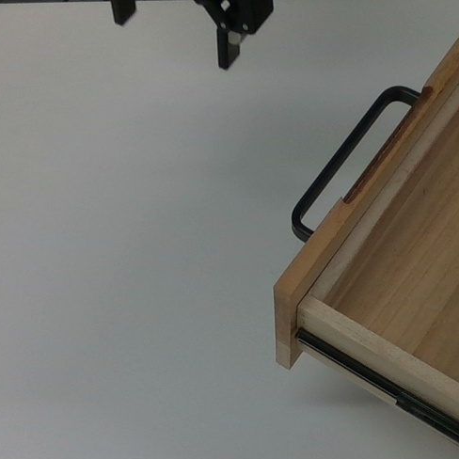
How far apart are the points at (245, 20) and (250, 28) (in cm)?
0.7
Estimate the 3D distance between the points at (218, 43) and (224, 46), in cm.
0.5
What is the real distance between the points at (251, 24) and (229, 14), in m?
0.02
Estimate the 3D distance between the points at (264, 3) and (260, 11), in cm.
0.7
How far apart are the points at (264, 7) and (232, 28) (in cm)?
2.8
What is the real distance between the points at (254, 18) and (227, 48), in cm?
4.7
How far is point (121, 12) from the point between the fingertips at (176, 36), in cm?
4.5
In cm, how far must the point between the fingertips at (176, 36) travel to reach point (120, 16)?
4.5
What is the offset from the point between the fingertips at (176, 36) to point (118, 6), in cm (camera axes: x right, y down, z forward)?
-4.2, -1.9, -1.0
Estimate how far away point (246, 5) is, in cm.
56.5
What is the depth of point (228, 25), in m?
0.59
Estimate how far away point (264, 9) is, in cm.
58.7
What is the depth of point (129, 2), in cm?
64.4
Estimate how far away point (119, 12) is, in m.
0.64
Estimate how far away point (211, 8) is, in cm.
58.5
